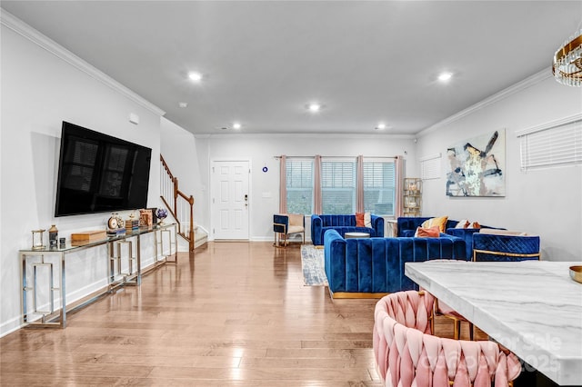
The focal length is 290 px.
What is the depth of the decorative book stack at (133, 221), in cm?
413.3
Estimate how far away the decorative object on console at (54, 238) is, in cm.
287.1
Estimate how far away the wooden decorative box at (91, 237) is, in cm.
312.5
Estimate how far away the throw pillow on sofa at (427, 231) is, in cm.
374.4
